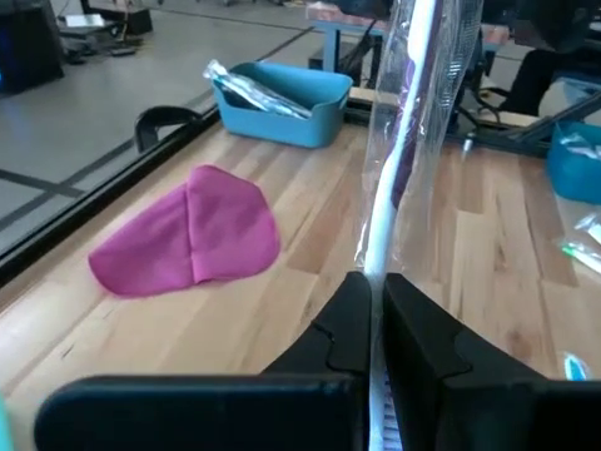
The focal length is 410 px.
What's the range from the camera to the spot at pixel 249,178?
56.4 cm from the camera.
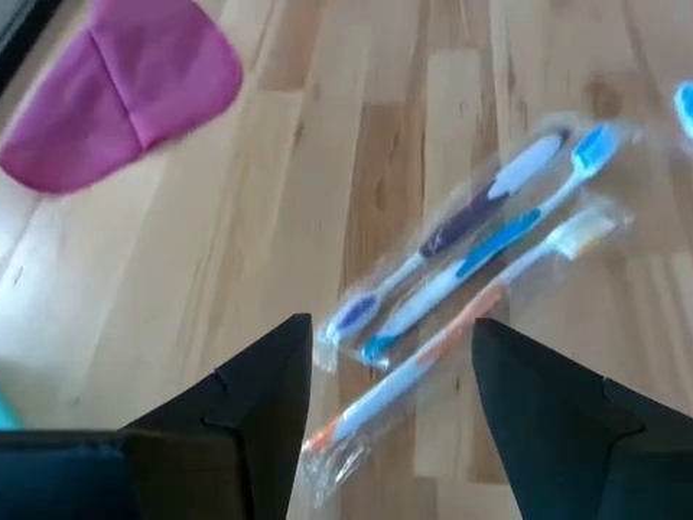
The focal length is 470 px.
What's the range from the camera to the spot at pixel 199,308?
26.1 cm from the camera.
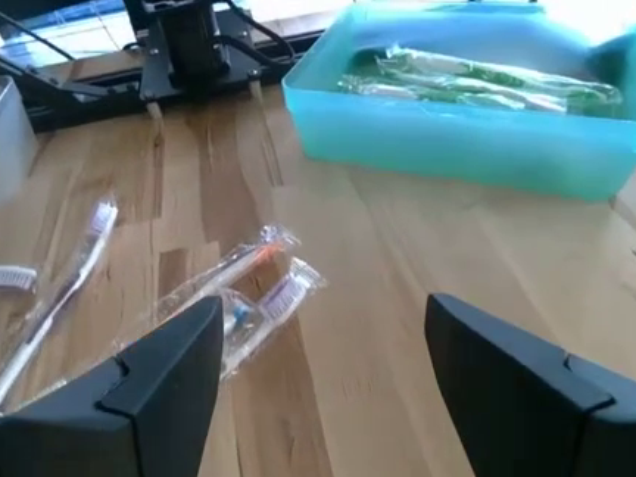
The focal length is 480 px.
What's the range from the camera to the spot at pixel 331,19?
60.0 cm from the camera.
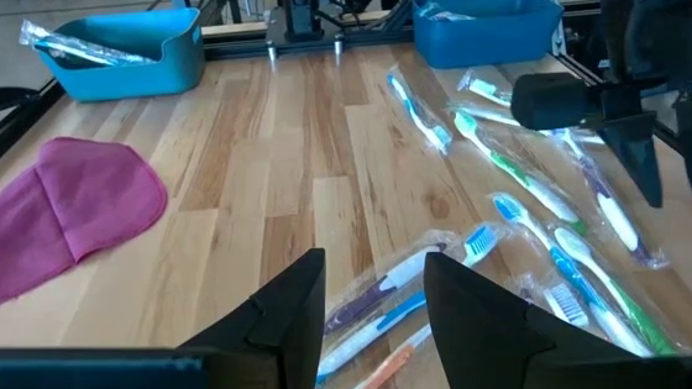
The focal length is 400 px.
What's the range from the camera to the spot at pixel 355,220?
34.4 cm from the camera.
